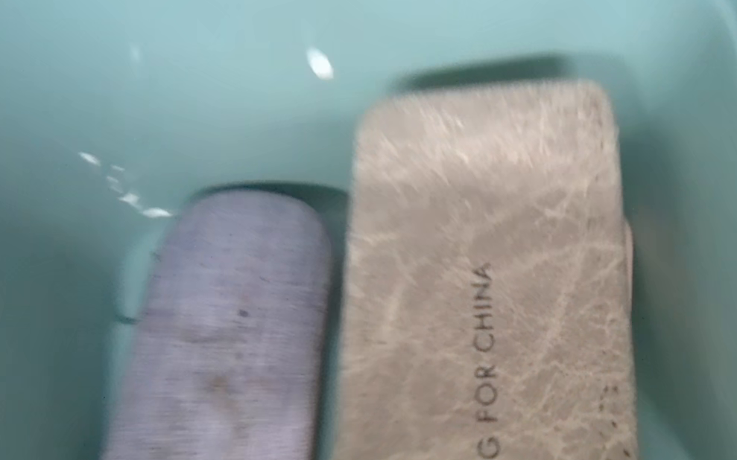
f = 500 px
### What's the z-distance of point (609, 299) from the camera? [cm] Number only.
9.5

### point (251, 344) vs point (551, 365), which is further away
point (251, 344)

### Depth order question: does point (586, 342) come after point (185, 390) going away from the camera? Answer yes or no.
no

